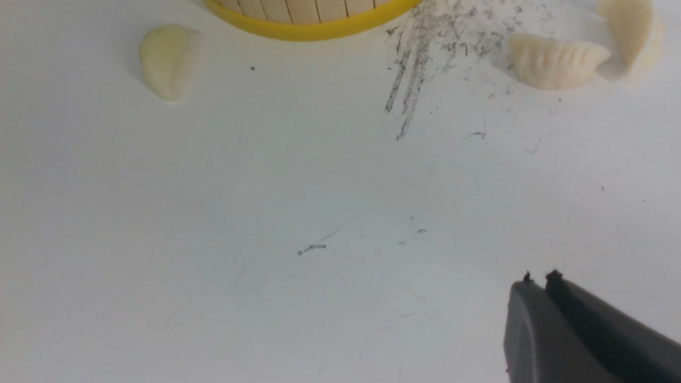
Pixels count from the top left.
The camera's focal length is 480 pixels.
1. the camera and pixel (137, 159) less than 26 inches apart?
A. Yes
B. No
A
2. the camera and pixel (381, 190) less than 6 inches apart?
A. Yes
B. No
B
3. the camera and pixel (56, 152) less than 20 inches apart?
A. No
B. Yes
B
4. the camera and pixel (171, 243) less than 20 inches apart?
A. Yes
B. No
A
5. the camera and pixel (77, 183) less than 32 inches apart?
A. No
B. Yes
B
